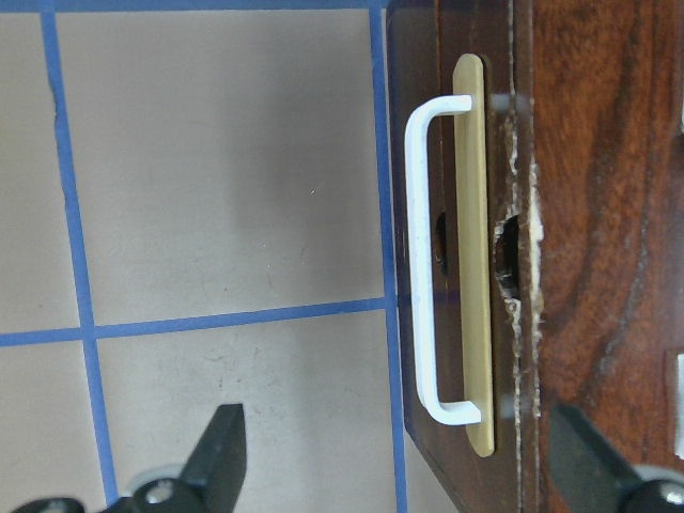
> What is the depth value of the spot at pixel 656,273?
22.3 cm
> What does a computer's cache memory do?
It keeps frequently used data close to the processor so it can be reached faster.
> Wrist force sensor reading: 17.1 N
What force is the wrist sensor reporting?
17.1 N
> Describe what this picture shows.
A white handle on a tan strip is fixed to dark brown wood, beside a pale surface marked with blue lines, with dark gripper fingers at the bottom edge.
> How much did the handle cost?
The photo can't tell.
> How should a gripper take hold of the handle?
Close the fingers around the middle of the bar and pull gently and steadily.
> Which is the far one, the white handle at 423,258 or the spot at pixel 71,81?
the spot at pixel 71,81
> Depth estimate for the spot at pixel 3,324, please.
37.4 cm
